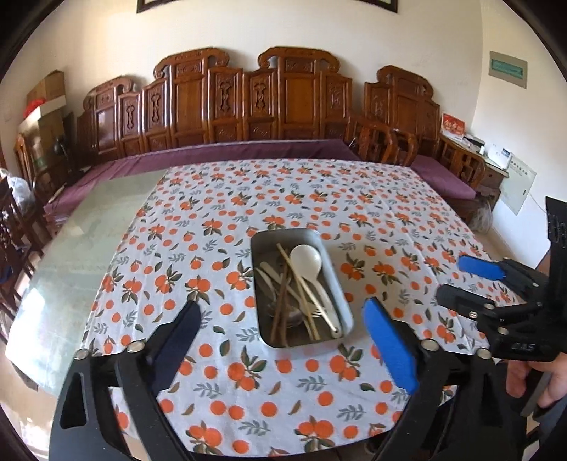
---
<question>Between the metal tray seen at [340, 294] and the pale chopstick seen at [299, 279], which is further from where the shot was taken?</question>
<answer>the pale chopstick</answer>
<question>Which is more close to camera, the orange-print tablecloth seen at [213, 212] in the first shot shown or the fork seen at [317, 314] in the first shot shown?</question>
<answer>the fork</answer>
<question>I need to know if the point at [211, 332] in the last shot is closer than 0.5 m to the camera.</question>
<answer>yes</answer>
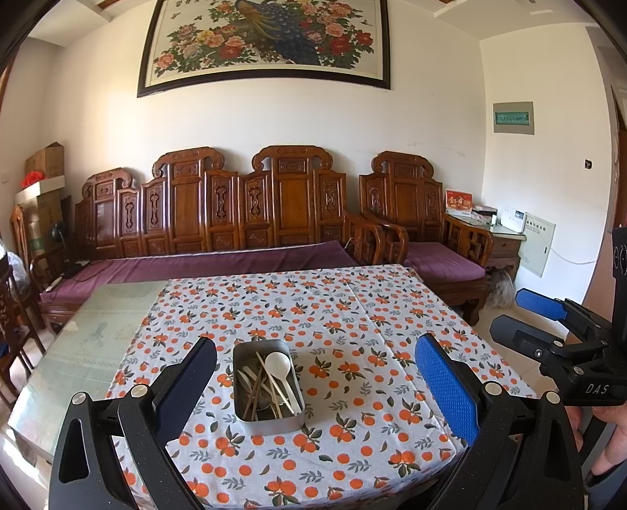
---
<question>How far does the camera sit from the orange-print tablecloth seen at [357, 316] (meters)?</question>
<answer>0.707 m</answer>
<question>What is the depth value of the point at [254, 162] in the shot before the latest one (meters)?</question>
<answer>0.724 m</answer>
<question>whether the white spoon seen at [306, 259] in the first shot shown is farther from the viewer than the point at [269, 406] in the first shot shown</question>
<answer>yes</answer>
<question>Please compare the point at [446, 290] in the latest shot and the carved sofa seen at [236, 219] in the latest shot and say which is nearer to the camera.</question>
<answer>the point at [446, 290] in the latest shot</answer>
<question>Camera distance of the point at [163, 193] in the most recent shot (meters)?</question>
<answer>1.403 m</answer>
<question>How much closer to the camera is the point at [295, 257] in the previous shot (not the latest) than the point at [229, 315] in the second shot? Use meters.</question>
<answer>0.310 m</answer>
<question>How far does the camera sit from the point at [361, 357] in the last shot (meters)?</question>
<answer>0.546 m</answer>
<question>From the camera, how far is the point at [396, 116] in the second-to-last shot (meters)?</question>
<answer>1.225 m</answer>
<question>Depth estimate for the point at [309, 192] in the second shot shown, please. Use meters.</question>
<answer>1.573 m</answer>
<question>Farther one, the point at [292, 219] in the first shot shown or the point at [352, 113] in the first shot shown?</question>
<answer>the point at [352, 113] in the first shot shown</answer>
